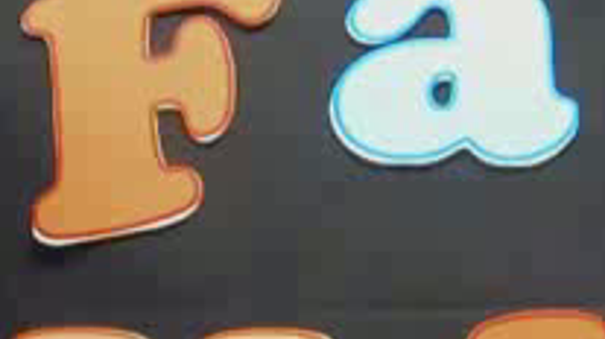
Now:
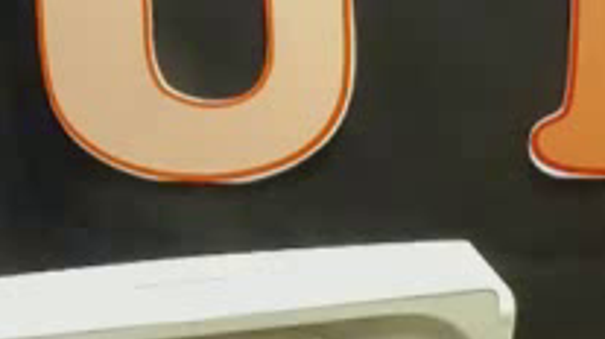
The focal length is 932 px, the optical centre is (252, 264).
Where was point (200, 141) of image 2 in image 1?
out of view
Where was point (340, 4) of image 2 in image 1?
out of view
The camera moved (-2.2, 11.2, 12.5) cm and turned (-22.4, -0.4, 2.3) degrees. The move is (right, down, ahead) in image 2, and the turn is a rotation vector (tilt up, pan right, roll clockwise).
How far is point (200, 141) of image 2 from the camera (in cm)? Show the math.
Match in image 1: out of view, so can't triangulate
Depth ≈ 76.5 cm
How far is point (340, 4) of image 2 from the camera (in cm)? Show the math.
Match in image 1: out of view, so can't triangulate
Depth ≈ 70.1 cm
